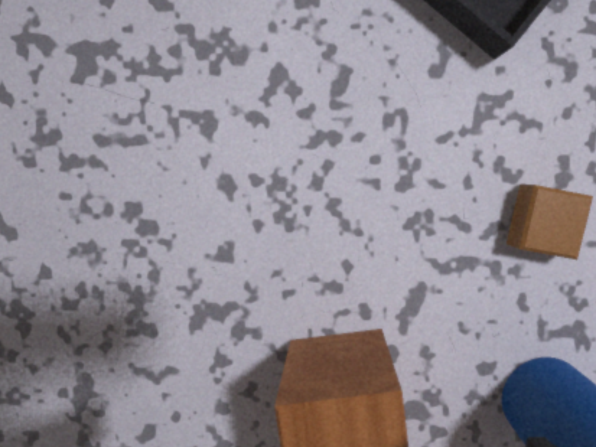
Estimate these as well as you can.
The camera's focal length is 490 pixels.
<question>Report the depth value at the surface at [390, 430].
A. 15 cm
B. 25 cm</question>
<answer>A</answer>
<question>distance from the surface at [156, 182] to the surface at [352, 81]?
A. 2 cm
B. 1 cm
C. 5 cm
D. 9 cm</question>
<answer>D</answer>
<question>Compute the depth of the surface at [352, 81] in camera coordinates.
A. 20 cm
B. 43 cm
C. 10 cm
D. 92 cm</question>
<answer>A</answer>
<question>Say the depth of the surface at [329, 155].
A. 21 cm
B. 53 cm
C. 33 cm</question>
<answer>A</answer>
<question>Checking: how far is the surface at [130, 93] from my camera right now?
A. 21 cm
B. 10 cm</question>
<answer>A</answer>
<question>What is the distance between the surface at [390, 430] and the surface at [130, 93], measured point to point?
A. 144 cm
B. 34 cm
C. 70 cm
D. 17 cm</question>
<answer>D</answer>
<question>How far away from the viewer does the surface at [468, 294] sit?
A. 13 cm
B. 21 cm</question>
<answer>B</answer>
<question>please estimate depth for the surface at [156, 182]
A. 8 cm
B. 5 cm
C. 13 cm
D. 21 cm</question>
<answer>D</answer>
